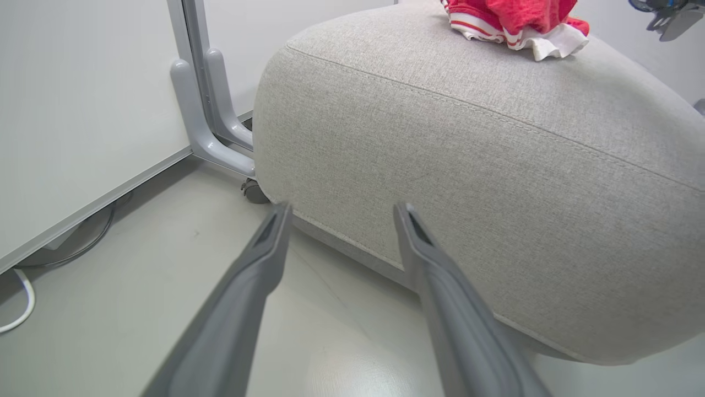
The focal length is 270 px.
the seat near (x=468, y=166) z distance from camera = 24.0 cm
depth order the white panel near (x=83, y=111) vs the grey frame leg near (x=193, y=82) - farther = the grey frame leg
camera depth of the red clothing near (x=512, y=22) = 25.0 cm
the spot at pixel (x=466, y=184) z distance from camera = 24.6 cm
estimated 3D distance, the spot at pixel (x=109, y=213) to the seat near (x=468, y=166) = 60.5 cm
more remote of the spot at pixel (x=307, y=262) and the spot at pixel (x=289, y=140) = the spot at pixel (x=307, y=262)
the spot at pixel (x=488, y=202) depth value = 24.4 cm
